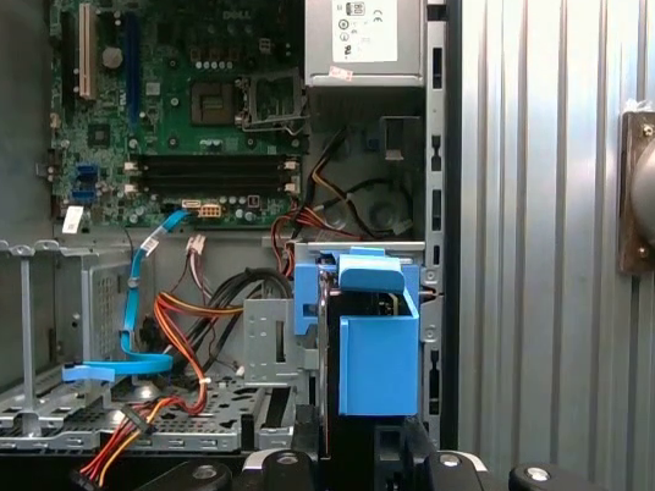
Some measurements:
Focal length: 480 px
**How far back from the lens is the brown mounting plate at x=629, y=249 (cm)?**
It's 47.5 centimetres away.

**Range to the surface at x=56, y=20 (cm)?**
It's roughly 45.5 centimetres from the lens.

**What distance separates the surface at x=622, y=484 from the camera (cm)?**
It's roughly 49.5 centimetres from the lens.

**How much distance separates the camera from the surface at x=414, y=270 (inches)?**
The camera is 12.3 inches from the surface at x=414, y=270.

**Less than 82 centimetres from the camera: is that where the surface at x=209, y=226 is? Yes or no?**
Yes.

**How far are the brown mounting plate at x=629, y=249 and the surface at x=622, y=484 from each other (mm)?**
That's roughly 243 millimetres.

